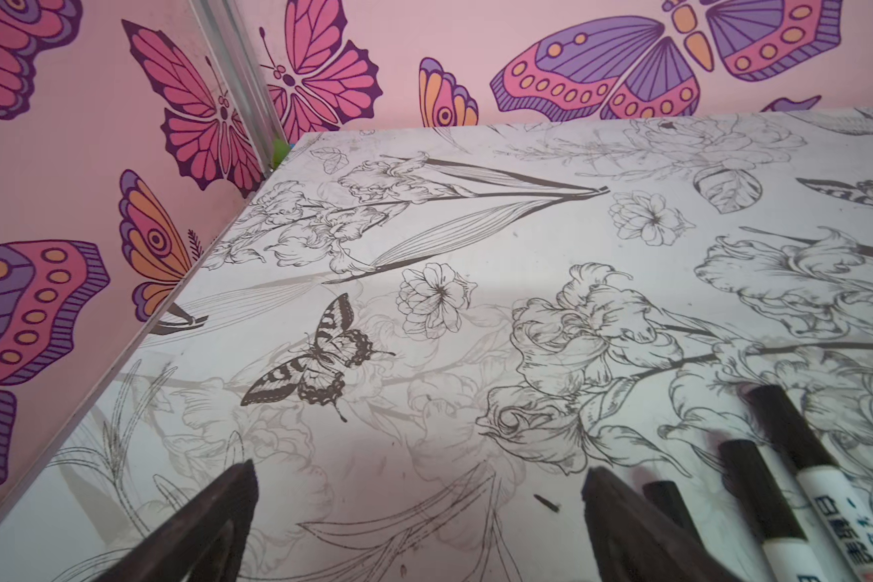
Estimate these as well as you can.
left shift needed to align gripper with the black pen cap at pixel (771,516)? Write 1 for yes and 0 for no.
0
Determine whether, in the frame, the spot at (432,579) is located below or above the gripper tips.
Below.
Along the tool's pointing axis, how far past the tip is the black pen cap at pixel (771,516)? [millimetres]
16 mm.
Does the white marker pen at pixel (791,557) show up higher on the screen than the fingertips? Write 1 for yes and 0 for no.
0.
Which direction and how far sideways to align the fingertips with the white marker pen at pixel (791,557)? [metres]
Right 0.133 m.
